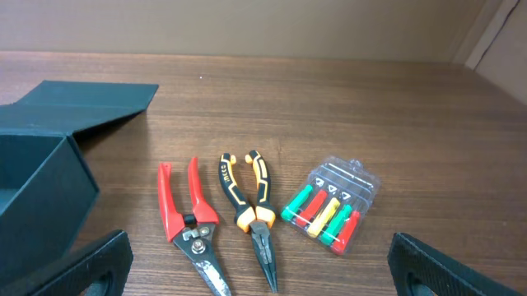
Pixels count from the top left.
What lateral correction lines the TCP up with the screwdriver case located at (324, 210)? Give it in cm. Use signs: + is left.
-6.5

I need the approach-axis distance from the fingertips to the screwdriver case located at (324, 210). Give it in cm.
15.4

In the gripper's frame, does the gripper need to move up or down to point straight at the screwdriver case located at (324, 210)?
down

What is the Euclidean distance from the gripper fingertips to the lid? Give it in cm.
44.4

